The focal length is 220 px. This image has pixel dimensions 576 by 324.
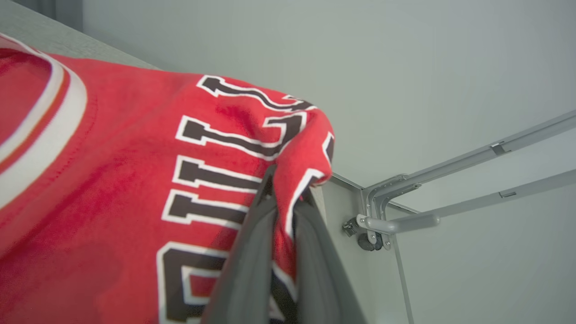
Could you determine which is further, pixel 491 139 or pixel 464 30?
pixel 491 139

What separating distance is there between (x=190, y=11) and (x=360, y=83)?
0.353m

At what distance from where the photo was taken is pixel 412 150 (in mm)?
653

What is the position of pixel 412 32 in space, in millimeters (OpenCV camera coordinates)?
(221, -231, 383)

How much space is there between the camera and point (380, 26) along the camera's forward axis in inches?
14.85

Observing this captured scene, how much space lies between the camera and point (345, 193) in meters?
0.850

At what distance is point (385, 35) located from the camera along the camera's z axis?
0.391 m

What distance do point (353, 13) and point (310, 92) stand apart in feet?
0.580

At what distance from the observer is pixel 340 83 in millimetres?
479

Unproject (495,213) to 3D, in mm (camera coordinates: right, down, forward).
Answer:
(672, 167, 696)

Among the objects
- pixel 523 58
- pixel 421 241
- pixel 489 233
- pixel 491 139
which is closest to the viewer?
pixel 523 58

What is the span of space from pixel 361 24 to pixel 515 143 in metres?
0.532

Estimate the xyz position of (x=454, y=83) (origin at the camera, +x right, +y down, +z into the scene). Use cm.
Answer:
(35.7, -16.7, 46.1)

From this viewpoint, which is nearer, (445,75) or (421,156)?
(445,75)

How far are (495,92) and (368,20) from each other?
34.9 centimetres

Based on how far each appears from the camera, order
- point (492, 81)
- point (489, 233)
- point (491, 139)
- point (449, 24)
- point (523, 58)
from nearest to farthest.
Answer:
point (449, 24), point (523, 58), point (492, 81), point (491, 139), point (489, 233)

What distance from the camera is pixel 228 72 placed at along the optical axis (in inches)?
18.25

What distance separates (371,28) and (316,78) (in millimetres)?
136

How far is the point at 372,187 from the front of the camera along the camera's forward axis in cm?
82.0

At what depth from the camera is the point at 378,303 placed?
0.730 m

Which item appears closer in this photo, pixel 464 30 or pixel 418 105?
pixel 464 30

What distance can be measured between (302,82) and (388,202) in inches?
27.18

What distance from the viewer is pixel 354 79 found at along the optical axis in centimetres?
47.0
